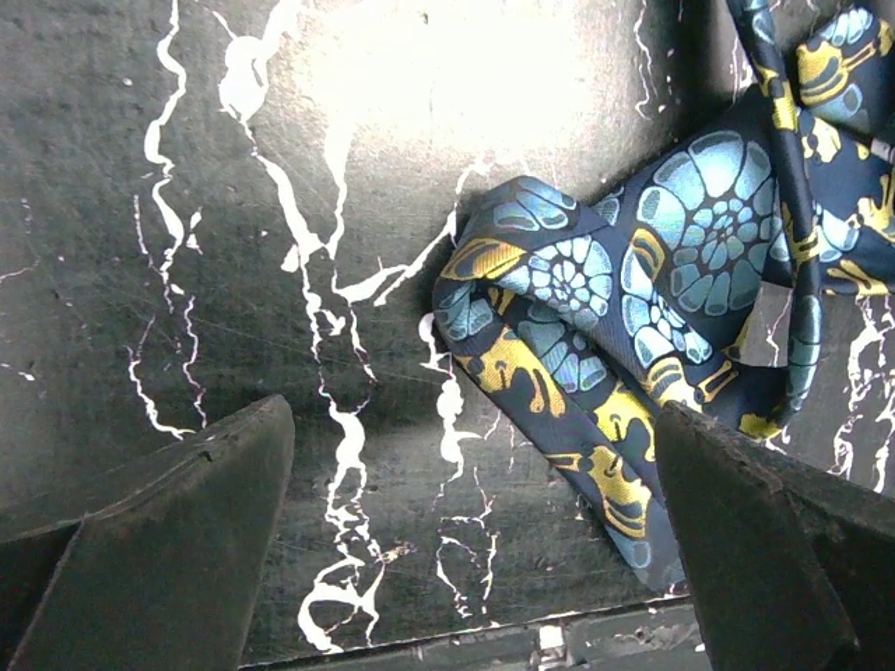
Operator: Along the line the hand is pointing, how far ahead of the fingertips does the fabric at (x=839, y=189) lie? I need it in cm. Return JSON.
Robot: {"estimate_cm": 9.4}
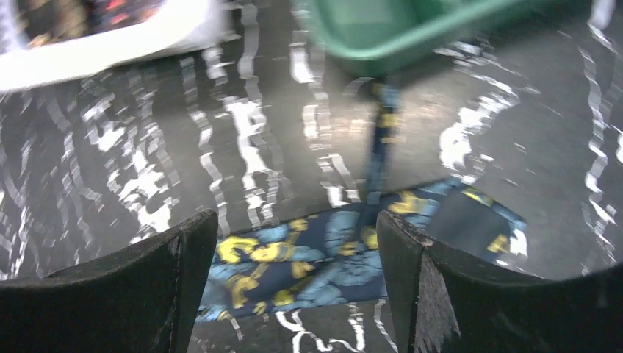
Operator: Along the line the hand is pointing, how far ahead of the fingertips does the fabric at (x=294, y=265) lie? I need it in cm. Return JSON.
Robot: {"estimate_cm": 2.6}
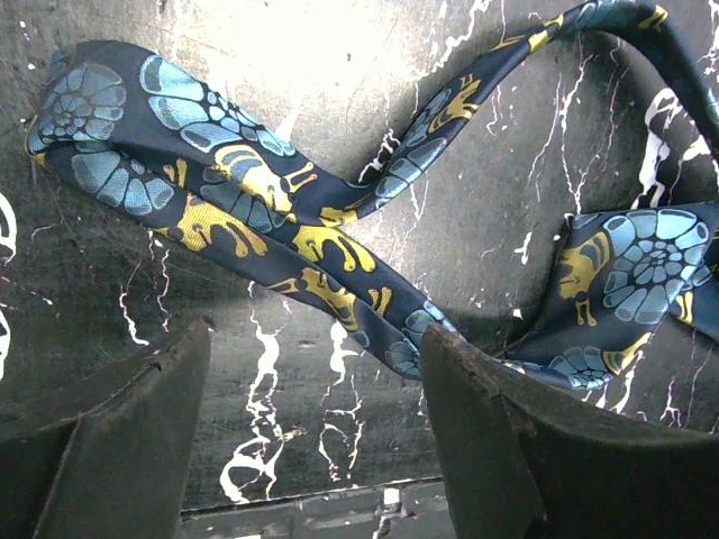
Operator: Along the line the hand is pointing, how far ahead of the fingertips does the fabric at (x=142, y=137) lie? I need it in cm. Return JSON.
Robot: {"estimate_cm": 4.4}
